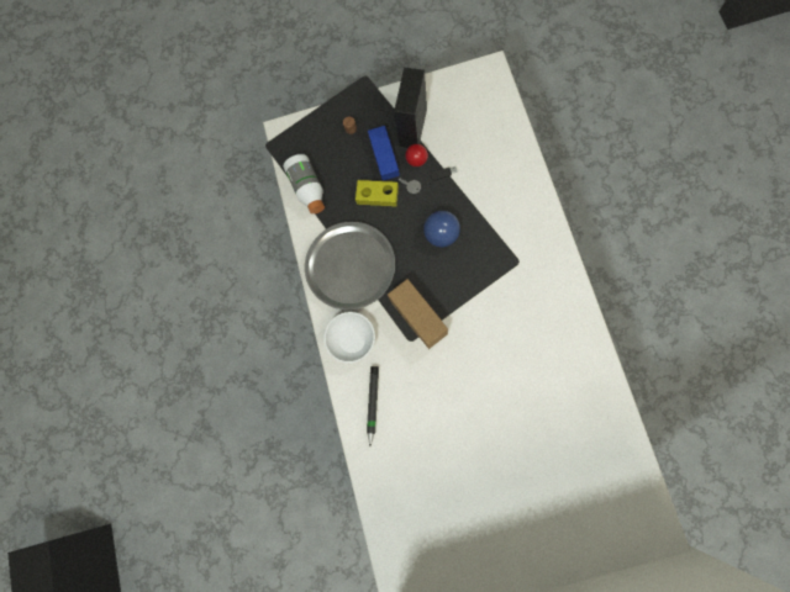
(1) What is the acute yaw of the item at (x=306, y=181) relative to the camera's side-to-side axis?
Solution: 66°
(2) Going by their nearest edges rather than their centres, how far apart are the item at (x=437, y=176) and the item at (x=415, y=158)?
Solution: 23 mm
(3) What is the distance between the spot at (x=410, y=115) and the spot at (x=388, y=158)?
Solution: 115 mm
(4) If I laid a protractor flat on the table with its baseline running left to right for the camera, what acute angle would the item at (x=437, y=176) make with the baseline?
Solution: 17°
